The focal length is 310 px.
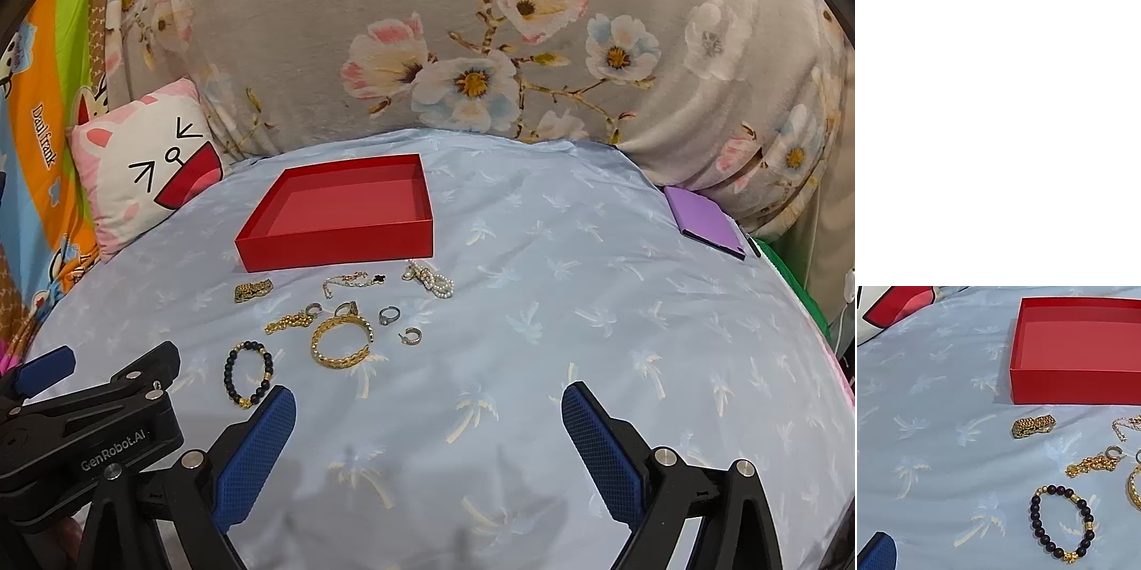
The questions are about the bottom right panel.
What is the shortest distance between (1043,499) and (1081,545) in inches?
2.22

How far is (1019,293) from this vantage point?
58.8cm

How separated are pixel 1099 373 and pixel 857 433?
30.1 cm

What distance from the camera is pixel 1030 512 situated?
0.26 m

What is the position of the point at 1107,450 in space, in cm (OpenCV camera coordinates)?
(10.9, 2.3, 29.5)

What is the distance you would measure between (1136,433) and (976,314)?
1.309ft

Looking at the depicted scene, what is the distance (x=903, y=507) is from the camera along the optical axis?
0.898 ft

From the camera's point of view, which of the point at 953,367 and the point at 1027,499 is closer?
the point at 1027,499

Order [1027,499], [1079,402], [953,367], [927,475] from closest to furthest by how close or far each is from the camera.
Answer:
[1027,499]
[927,475]
[1079,402]
[953,367]

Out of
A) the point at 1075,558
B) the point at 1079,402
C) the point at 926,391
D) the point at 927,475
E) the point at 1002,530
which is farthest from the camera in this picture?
the point at 926,391

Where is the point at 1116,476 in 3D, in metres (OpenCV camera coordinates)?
(0.112, 0.045, 0.273)

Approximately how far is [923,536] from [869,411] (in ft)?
0.71

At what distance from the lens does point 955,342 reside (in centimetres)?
51.0

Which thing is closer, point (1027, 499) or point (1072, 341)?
point (1027, 499)

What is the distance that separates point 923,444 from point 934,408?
6.2 cm

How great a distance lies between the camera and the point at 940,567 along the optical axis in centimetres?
22.8

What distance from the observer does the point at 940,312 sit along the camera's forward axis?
594 millimetres

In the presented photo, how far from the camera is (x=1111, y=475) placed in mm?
274

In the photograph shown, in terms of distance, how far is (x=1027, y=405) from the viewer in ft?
1.20

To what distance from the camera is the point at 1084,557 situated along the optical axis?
21.9 centimetres

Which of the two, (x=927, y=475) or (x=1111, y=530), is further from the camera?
(x=927, y=475)

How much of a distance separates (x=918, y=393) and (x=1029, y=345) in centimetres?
18.8

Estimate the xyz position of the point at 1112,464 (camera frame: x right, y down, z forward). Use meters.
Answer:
(0.110, 0.035, 0.283)
